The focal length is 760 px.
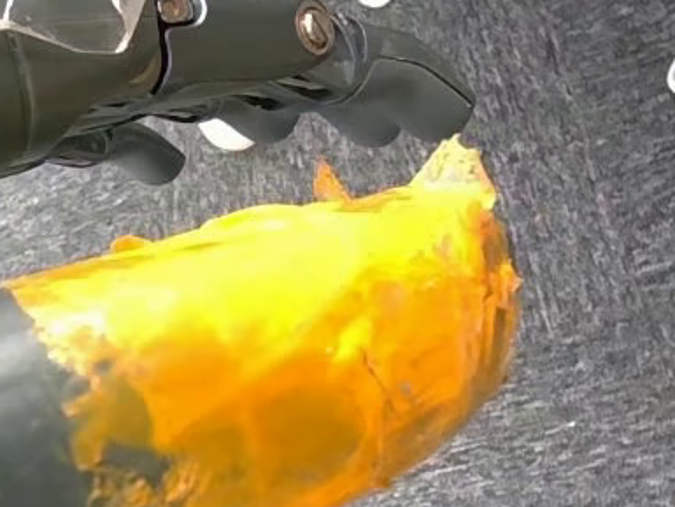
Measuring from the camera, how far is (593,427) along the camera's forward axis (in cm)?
57.5

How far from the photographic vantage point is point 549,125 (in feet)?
2.218

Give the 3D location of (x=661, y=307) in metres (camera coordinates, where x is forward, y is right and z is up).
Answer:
(0.585, 0.240, -0.042)

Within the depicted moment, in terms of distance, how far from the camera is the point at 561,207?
0.647 meters

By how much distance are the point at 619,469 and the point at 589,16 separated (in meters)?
0.385

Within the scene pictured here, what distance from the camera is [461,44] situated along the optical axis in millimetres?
747

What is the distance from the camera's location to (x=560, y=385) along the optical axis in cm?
59.6

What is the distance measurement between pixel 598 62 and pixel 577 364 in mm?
260

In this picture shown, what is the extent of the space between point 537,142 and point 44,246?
1.909 ft

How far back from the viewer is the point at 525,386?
1.989ft

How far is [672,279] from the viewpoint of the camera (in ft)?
1.929

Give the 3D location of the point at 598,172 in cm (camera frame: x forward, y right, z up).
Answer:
(64.3, 21.0, 6.4)

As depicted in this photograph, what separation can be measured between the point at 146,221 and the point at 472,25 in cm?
40.0

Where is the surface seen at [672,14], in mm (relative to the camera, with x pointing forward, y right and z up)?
(655, 270, 192)

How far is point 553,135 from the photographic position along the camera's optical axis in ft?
2.204

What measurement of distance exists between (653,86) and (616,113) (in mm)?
33

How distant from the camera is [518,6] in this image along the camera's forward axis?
0.732m
